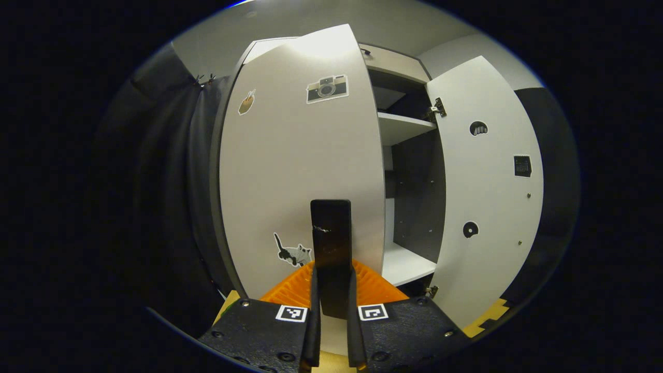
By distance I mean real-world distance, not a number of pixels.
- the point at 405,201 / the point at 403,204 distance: 0.9 inches.
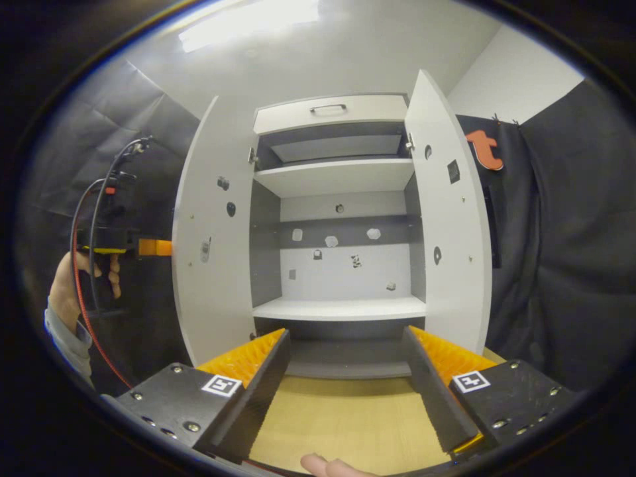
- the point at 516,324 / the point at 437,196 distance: 38.0 inches.
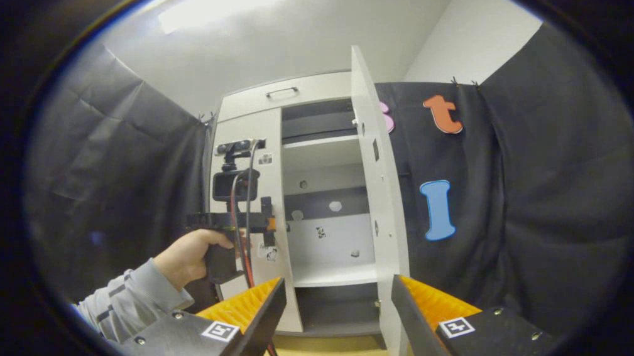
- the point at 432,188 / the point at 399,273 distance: 27.2 inches.
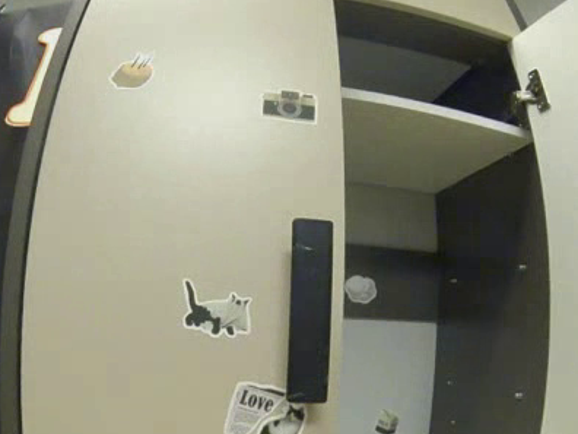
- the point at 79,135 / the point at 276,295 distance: 8.9 inches.
